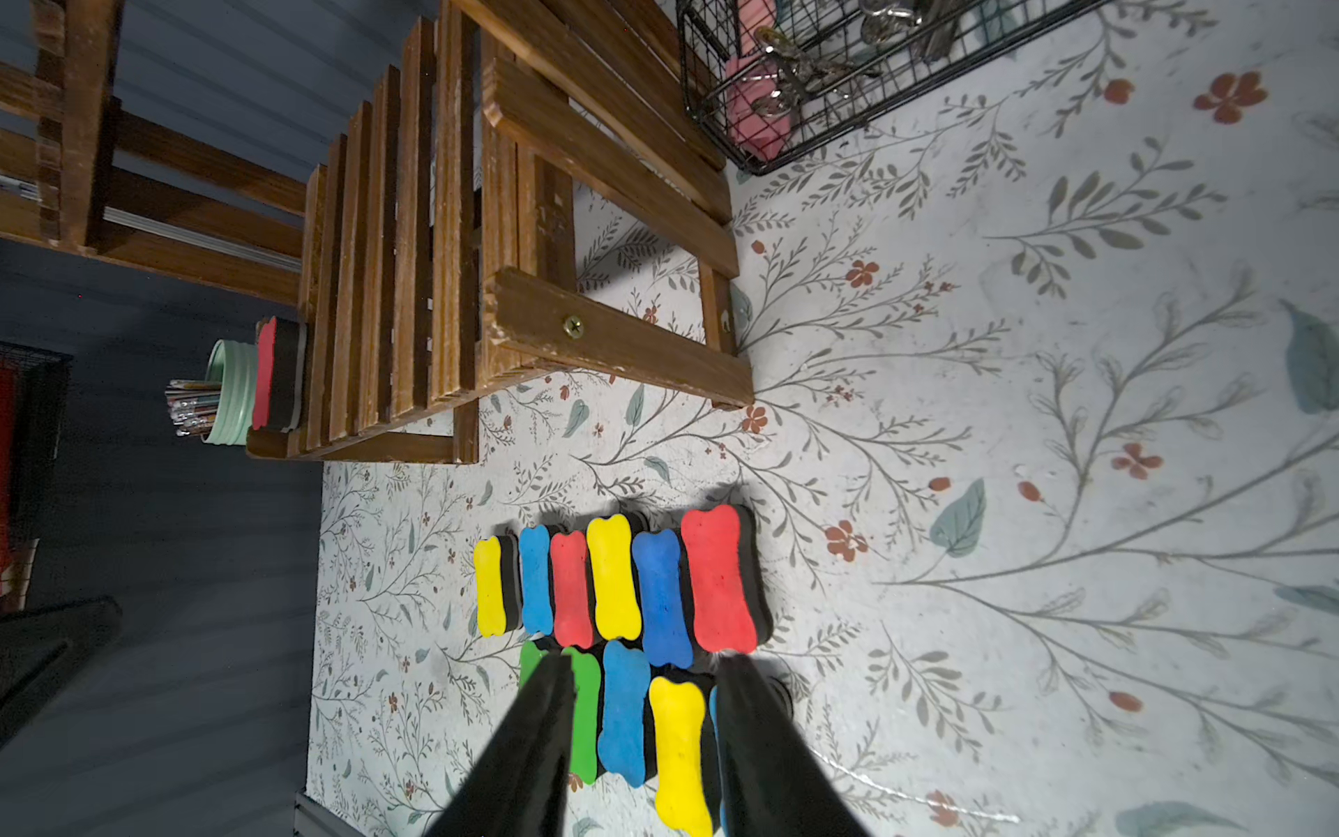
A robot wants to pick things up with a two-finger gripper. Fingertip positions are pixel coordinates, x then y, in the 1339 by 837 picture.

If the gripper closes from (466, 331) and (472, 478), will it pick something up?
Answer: No

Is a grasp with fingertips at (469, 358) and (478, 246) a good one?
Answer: No

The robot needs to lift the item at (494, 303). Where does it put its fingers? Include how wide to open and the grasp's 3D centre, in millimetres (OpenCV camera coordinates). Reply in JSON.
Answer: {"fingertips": [[526, 383], [534, 254]], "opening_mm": 42, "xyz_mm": [-40, -29, 160]}

